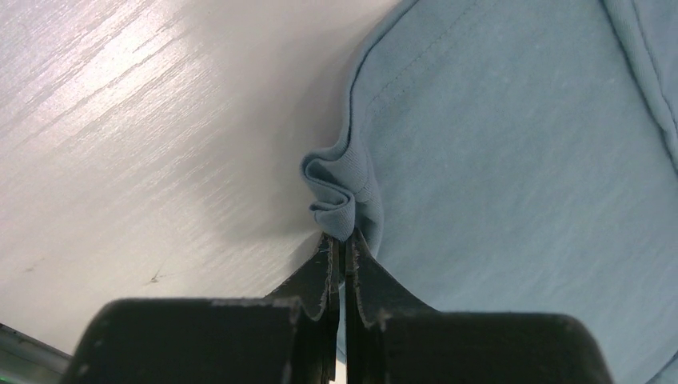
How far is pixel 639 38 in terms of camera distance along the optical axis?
16.0 cm

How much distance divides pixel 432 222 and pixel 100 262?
0.477ft

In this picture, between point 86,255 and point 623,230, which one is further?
point 623,230

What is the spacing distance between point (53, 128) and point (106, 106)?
0.018m

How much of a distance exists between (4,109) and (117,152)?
31mm

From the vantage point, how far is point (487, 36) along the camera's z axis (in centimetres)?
14.2

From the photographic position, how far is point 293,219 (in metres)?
0.150

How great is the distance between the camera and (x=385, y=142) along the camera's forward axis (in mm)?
148

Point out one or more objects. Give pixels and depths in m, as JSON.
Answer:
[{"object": "hem", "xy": [340, 196], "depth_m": 0.137}]

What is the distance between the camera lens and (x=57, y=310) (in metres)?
0.135

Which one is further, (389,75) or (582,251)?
(582,251)

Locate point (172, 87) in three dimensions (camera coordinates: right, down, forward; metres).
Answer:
(-0.058, -0.036, 0.116)

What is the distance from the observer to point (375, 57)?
13.1 centimetres

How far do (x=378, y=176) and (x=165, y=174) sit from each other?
0.085 m

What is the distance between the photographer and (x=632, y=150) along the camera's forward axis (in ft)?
0.643

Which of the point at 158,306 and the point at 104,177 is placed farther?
the point at 104,177

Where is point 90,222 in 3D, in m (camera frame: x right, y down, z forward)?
(-0.093, 0.010, 0.125)

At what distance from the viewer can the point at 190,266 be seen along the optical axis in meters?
0.144
